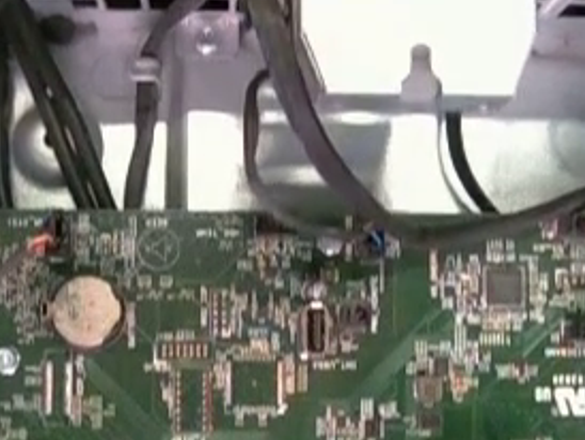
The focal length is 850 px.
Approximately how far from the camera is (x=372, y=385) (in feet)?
0.810

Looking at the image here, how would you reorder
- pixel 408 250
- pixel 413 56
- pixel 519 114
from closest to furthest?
1. pixel 413 56
2. pixel 408 250
3. pixel 519 114

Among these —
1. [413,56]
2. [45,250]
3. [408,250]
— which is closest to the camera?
[413,56]

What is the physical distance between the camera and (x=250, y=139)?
0.270 metres

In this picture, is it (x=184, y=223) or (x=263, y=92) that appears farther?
(x=263, y=92)

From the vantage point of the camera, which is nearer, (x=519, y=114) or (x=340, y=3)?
(x=340, y=3)

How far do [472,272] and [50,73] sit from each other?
140mm

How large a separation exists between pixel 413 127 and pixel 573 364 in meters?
0.088

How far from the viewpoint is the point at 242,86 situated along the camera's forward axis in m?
0.273

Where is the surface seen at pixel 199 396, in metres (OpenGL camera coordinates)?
(-0.027, -0.051, -0.242)

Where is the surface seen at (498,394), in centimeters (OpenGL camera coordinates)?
(6.1, -5.1, -25.0)

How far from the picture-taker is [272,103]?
272 millimetres

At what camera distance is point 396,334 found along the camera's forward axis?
9.85 inches

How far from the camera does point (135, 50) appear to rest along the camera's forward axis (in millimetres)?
274

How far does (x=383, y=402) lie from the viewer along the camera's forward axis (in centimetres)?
24.6

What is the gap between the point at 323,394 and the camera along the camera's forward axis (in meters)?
0.245

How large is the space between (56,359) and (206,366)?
0.043m

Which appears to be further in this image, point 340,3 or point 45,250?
point 45,250

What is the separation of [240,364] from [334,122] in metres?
0.083

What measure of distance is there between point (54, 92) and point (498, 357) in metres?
0.155

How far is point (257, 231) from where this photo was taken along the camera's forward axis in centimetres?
25.1

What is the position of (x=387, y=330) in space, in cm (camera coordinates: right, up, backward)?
(2.8, -3.3, -25.0)

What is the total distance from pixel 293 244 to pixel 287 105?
0.234 ft
